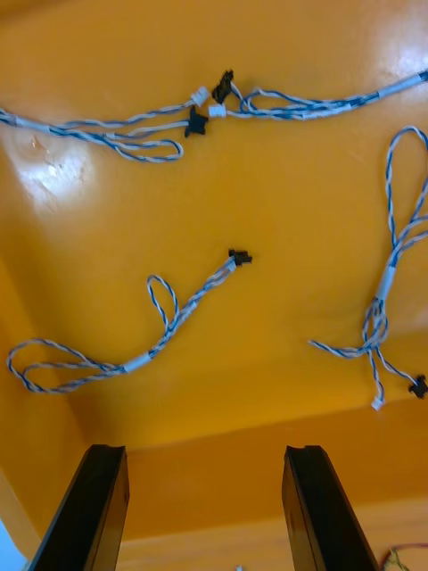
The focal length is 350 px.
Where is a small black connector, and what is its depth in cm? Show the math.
Position in the image: (225, 86)
Edges: (215, 100), (233, 73)
Size in the image = √((233 - 215)² + (100 - 73)²) = 32 px
Actual size ≈ 1.4 cm
Depth = focal length · actual size / size in the image = 350 · 1.4 / 32 = 15.3 cm
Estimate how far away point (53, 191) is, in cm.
19.5
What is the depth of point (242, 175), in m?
0.186
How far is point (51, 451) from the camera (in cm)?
21.6
